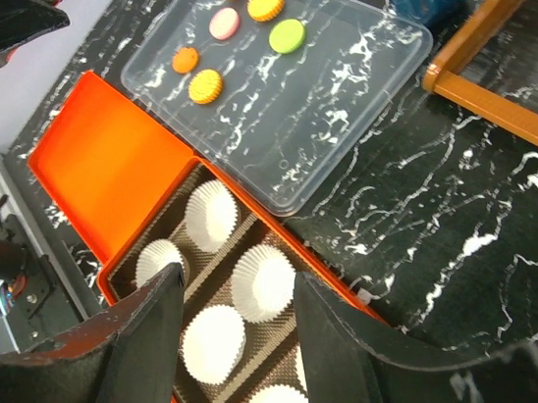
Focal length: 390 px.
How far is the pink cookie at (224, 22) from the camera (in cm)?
52.0
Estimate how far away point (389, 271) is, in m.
0.36
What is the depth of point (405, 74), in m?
0.39
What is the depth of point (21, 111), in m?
0.78
